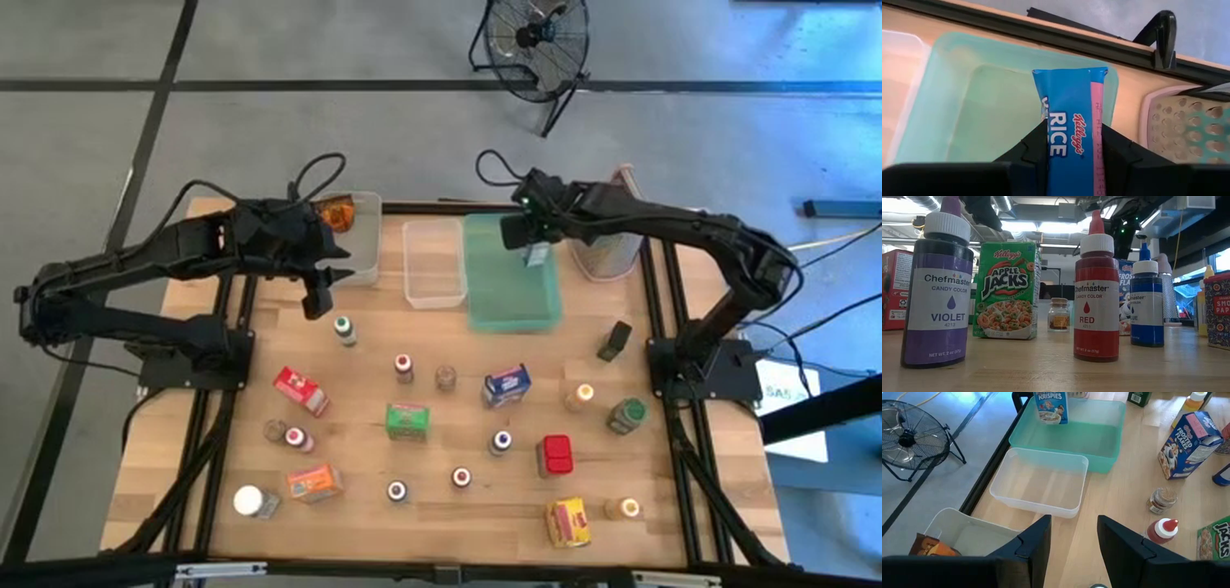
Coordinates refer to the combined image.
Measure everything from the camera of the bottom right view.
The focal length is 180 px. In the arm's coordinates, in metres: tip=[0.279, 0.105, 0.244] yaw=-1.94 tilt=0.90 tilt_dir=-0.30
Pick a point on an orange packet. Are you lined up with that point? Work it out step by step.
Orange packet: at (933, 547)
Spot straight below the gripper: (1075, 572)
Gap right in the picture ~ -0.225 m
Gap up in the picture ~ 0.031 m
Picture right, in the arm's axes = (cos(yaw), sin(yaw)) = (cos(-1.94), sin(-1.94)) = (-0.361, -0.933)
Picture up, in the arm's axes = (-sin(yaw), cos(yaw)) = (0.933, -0.361)
Move = gap right * picture right + gap up * picture up = -0.225 * (-0.361, -0.933) + 0.031 * (0.933, -0.361) = (0.110, 0.199) m
Target = tip + move = (0.279, 0.105) + (0.110, 0.199) = (0.389, 0.304) m
Distance to move = sqrt(0.110**2 + 0.199**2) = 0.227 m
Lined up (within 0.02 m)? 0.227 >= 0.02, so no
